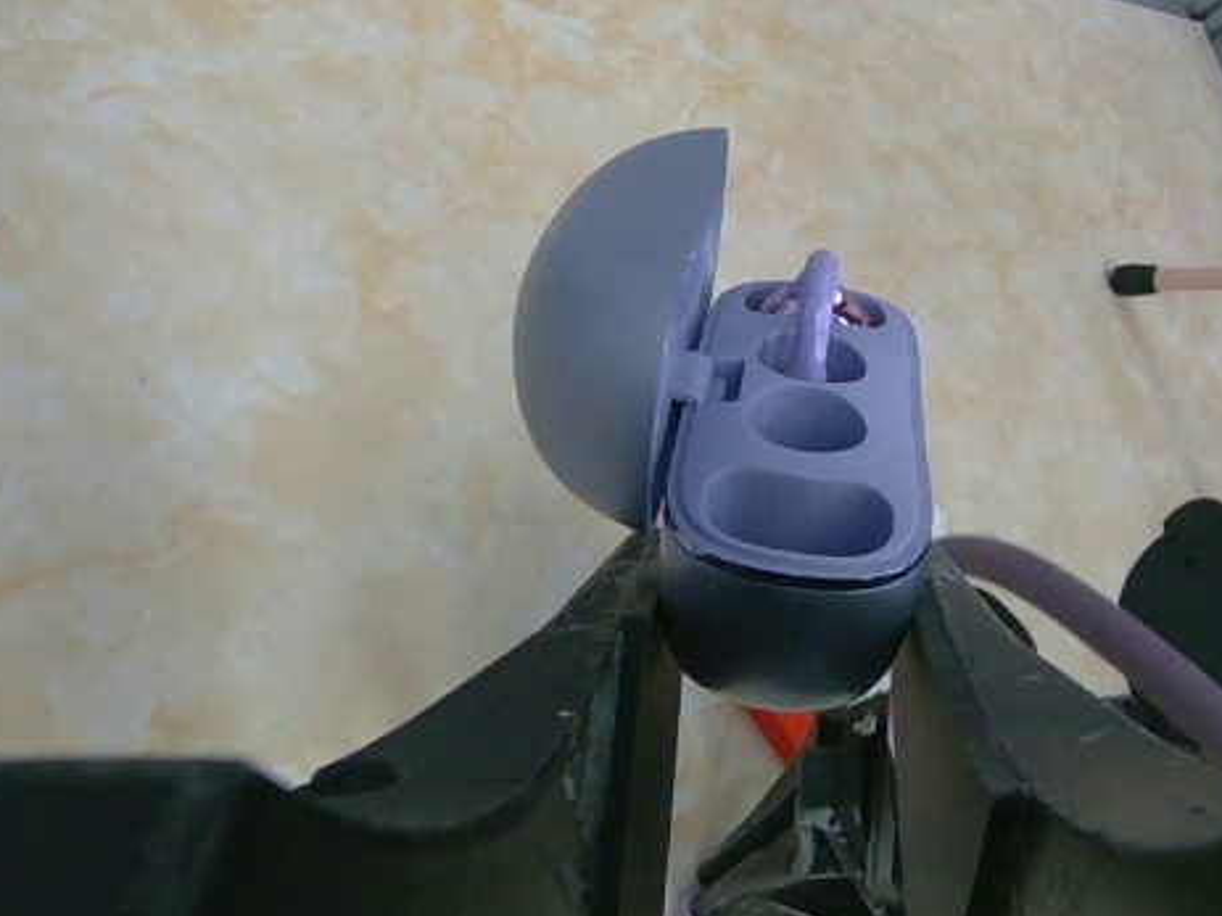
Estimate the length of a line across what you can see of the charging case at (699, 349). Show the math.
True size ≈ 6.0 cm
Opposite edges: (586, 180), (898, 648)
Apparent size = √((898 − 586)² + (648 − 180)²) = 562 px
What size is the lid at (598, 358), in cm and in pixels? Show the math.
True size ≈ 4.0 cm
Opposite edges: (568, 486), (651, 142)
Apparent size = √((651 − 568)² + (486 − 142)²) = 354 px
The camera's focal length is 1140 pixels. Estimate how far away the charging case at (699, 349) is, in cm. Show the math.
Distance from the camera = focal length × true size / apparent size = 1140 × 6.0 / 562 = 12.2 cm
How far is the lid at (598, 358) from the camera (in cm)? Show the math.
Distance from the camera = focal length × true size / apparent size = 1140 × 4.0 / 354 = 12.9 cm
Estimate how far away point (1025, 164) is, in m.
0.685
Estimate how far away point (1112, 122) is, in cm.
77.0
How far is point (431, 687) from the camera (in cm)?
35.9
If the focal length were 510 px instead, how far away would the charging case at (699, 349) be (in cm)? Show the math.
Distance from the camera = focal length × true size / apparent size = 510 × 6.0 / 562 = 5.4 cm
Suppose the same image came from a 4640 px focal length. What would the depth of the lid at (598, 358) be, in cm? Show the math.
Distance from the camera = focal length × true size / apparent size = 4640 × 4.0 / 354 = 52.4 cm
